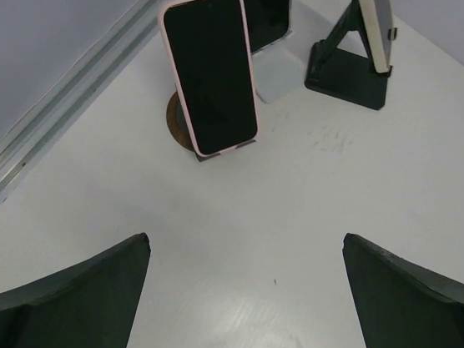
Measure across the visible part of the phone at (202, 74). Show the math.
Real size: about 7.6 cm
Endpoints: (175, 81), (251, 62)
Size in the image = sqrt((251 - 175)^2 + (81 - 62)^2) = 78 px
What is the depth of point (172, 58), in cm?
28.4
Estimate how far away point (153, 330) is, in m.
0.345
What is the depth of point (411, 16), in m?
0.479
